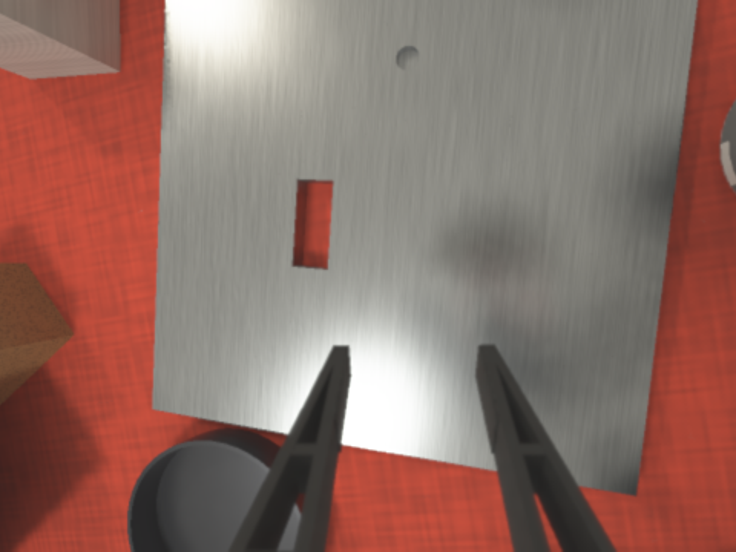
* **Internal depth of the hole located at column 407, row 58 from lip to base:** 3 mm
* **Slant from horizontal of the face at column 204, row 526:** 0 deg
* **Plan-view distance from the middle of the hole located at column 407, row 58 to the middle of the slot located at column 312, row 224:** 67 mm
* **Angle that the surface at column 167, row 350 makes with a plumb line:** 90 deg
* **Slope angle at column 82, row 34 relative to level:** 90 deg
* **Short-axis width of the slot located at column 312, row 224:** 14 mm
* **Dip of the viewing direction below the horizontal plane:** 74 deg
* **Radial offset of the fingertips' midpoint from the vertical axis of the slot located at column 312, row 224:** 59 mm
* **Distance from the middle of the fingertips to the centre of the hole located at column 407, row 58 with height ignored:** 94 mm
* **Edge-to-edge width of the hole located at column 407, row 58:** 8 mm
